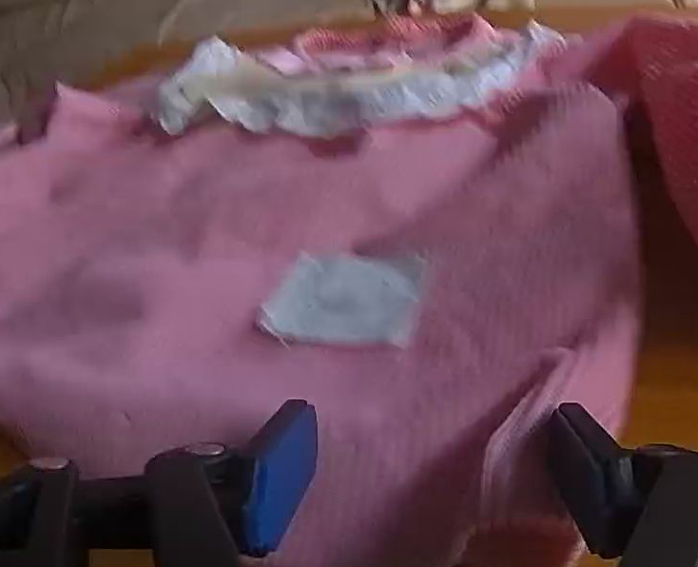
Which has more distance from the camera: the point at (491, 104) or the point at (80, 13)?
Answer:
The point at (80, 13)
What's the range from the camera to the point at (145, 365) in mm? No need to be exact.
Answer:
189 mm
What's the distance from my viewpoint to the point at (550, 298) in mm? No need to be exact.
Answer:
208 mm
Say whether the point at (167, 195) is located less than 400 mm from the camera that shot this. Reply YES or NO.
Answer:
YES
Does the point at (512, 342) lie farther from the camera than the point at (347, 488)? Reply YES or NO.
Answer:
YES
